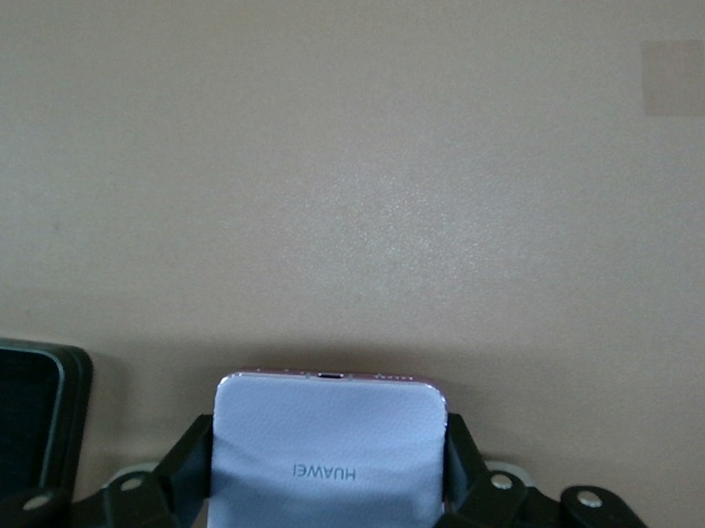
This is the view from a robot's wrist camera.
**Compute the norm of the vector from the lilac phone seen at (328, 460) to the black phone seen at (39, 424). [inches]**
3.8

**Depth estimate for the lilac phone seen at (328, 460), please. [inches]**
4.9

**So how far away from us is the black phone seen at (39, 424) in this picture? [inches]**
5.4

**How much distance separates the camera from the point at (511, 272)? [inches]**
6.1

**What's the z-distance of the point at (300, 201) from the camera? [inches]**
6.2

